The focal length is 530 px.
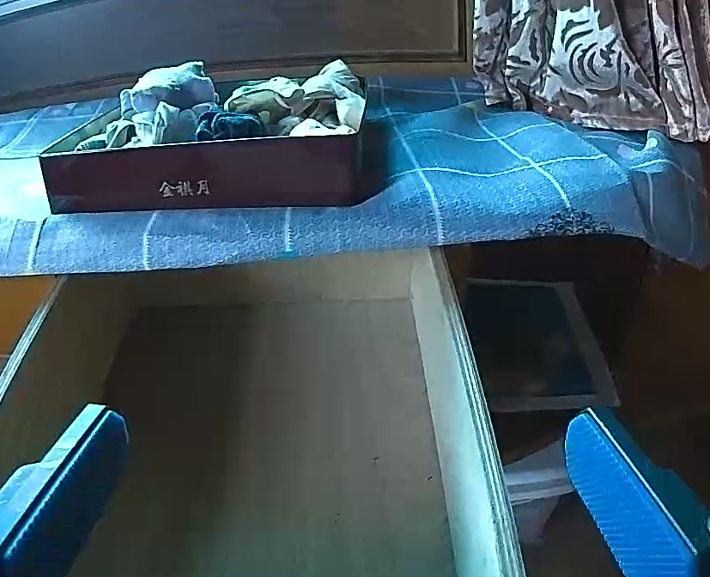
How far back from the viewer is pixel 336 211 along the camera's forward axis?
1.304 ft

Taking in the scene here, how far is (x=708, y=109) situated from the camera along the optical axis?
50.2cm

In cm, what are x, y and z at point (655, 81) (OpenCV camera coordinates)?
(37.1, -24.6, 53.2)

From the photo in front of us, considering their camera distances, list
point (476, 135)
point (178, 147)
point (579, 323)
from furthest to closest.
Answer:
point (579, 323)
point (476, 135)
point (178, 147)

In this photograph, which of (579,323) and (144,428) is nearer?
(144,428)

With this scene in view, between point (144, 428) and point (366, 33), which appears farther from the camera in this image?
point (366, 33)

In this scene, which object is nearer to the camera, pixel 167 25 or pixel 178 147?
pixel 178 147

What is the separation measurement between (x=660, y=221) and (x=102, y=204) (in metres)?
0.50

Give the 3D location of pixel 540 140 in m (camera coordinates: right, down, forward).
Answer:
(0.191, -0.149, 0.501)

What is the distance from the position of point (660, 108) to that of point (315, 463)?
1.797ft

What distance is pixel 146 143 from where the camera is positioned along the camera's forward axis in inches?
16.15

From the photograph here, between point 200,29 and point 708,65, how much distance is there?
745mm

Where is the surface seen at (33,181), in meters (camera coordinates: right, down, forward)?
(-0.344, -0.108, 0.478)

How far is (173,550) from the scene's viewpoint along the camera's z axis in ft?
1.22

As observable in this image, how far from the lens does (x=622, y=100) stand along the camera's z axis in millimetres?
552

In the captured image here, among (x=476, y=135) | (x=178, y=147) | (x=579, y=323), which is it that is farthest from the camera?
(x=579, y=323)

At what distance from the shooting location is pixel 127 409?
19.36 inches

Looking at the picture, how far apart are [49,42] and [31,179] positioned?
1.337ft

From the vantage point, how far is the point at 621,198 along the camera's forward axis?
1.326 feet

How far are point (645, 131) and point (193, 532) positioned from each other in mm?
643

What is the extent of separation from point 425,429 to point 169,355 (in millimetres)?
287

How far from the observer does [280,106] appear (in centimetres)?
46.2

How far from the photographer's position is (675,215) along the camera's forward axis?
44.7 cm
